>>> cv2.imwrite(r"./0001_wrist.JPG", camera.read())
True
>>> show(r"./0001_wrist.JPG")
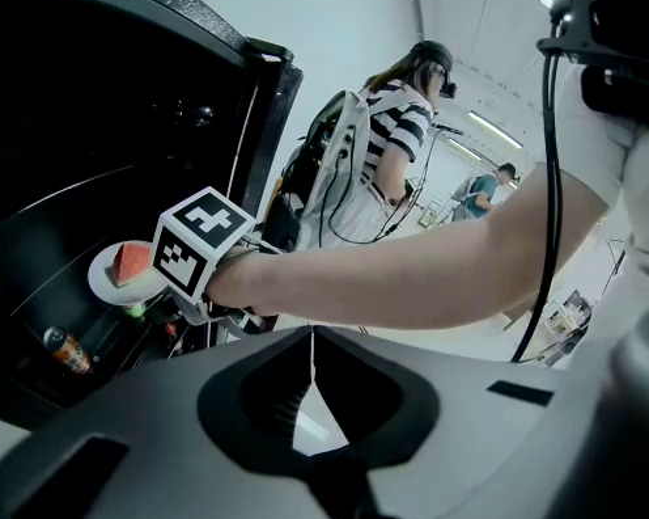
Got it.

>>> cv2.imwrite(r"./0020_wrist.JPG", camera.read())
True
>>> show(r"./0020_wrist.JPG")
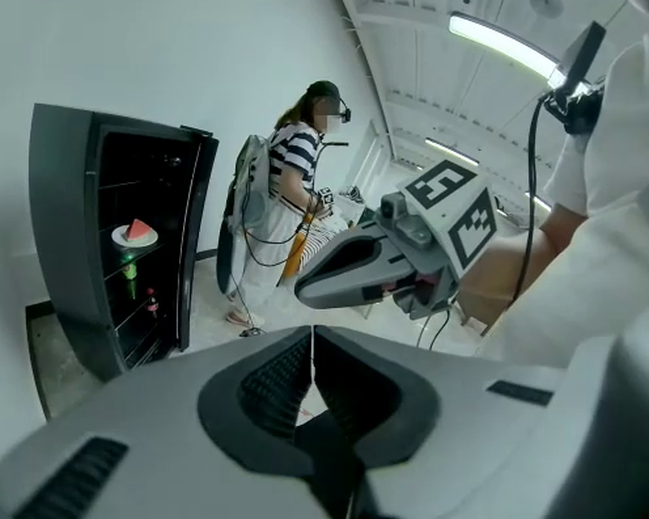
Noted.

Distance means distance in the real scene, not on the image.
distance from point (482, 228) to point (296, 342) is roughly 0.155 metres
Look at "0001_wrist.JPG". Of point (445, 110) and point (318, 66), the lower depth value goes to point (318, 66).
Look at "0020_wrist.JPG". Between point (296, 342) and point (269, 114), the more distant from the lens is point (269, 114).
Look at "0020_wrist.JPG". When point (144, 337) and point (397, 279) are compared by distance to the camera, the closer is point (397, 279).
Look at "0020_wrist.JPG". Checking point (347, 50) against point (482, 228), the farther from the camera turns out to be point (347, 50).
